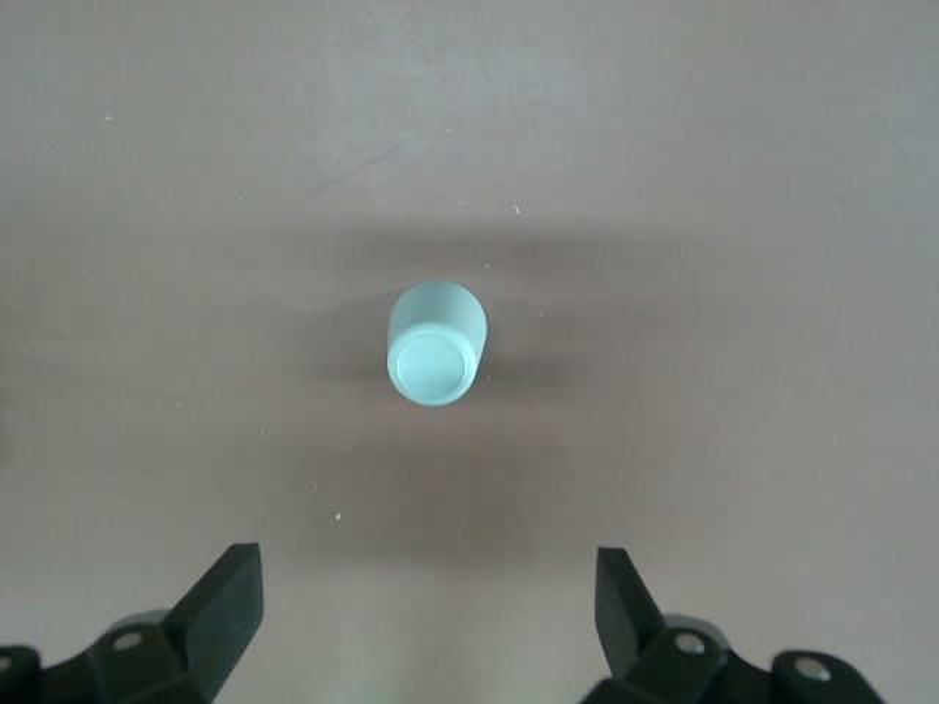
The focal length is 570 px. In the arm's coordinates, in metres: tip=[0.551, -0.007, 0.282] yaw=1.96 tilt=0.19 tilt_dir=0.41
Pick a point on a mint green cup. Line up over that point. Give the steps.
Mint green cup: at (433, 343)
Where the gripper would land: (450, 354)
Error right in the image ≈ -0.010 m
Error up in the image ≈ 0.007 m
Image right, in the arm's axes = (cos(yaw), sin(yaw)) = (cos(1.96), sin(1.96)) = (-0.379, 0.925)
Image up, in the arm's axes = (-sin(yaw), cos(yaw)) = (-0.925, -0.379)
Move = error right × image right + error up × image up = -0.010 × (-0.379, 0.925) + 0.007 × (-0.925, -0.379) = (-0.003, -0.012) m
Goal = tip + move = (0.551, -0.007) + (-0.003, -0.012) = (0.548, -0.019) m
Distance to move = √((-0.003)² + (-0.012)²) = 0.012 m
Lined up before moving (within 0.02 m)? 0.012 < 0.02, so yes
